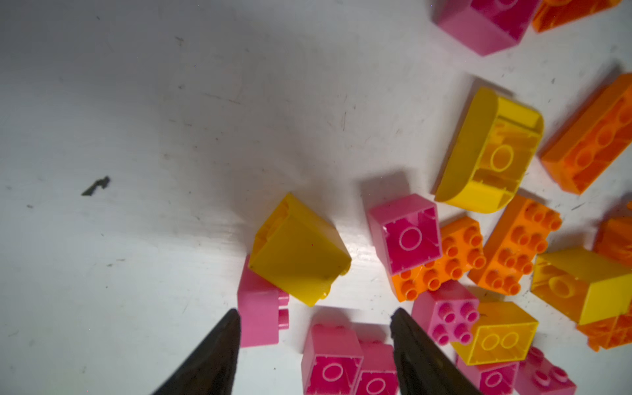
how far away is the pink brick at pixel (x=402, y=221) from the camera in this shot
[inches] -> Around 4.9 in.
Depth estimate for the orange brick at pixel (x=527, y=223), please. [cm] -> 14.6 cm, roughly.
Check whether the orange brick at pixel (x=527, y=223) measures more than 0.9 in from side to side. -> yes
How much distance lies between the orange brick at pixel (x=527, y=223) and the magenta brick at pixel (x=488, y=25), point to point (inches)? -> That's roughly 4.7 in.
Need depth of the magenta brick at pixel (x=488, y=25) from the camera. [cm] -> That's 9.8 cm.
